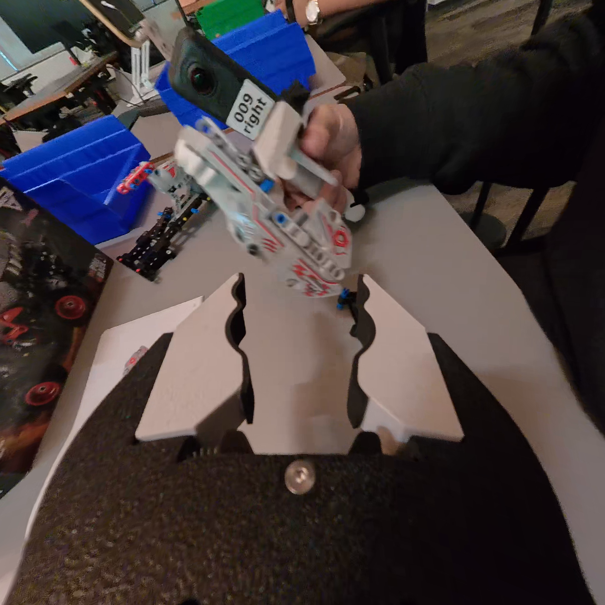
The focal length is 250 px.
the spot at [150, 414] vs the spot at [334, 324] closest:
the spot at [150, 414]
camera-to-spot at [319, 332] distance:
0.219m
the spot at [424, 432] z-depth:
0.062m
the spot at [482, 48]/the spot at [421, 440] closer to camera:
the spot at [421, 440]
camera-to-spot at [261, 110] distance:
0.234m
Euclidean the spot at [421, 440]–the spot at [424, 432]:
0.002m
